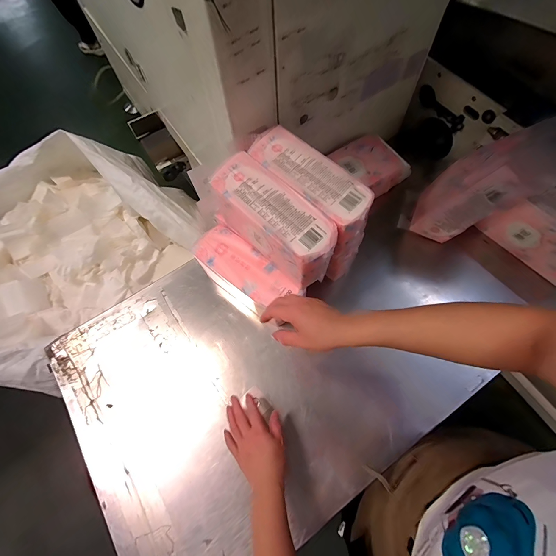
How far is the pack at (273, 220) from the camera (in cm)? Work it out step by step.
Endpoints: (216, 170), (328, 264)
Actual size ≈ 26.2 cm
Apparent size = √((328 − 216)² + (264 − 170)²) = 146 px
Focal length ≈ 300 px
Depth = focal length × actual size / apparent size = 300 × 26.2 / 146 = 53.8 cm
